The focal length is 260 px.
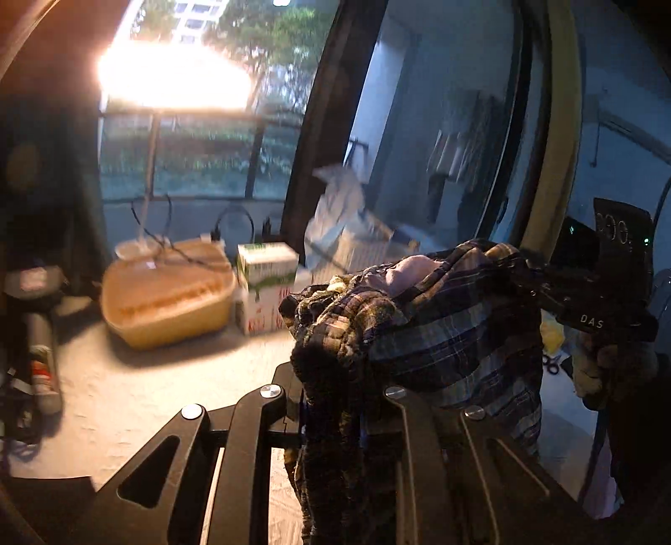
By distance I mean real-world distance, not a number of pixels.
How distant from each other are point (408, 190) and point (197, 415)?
2.270m

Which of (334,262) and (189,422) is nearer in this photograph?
(189,422)

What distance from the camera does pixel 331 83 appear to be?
0.368m

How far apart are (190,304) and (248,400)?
218 millimetres

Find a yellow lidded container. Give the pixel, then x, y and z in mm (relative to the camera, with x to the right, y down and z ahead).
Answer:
(167, 302), at (-184, 29, 242)

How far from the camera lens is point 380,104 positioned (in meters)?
1.928

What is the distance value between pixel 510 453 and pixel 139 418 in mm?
277

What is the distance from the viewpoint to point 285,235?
51.2 cm

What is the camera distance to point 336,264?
404mm

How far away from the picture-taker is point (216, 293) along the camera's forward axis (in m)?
0.272

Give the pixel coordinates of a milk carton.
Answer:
[263,285]

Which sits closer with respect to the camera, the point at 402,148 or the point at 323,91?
the point at 323,91

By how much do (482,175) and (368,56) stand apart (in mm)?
1406

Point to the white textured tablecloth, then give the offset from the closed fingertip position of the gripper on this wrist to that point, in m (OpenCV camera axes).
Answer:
(125,385), offset (-0.219, 0.080, 0.056)

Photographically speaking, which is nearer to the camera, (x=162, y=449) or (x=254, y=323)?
(x=162, y=449)

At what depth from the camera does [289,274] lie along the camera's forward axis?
0.324 meters

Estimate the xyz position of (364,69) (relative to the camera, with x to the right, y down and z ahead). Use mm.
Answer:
(59, -395, 373)

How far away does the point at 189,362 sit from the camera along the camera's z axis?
25.0 centimetres

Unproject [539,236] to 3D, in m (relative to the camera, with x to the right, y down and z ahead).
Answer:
(0.740, -0.144, 0.703)

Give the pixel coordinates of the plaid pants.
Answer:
(453, 335)

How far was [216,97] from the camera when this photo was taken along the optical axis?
18.4cm
